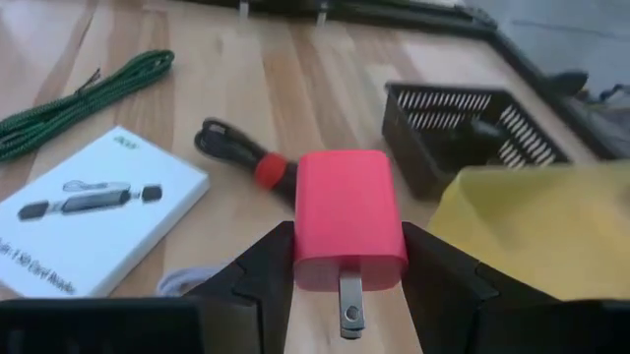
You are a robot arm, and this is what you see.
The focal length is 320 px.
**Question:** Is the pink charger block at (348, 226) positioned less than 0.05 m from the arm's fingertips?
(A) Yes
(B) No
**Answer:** A

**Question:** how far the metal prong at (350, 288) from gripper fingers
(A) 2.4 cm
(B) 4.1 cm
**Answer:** A

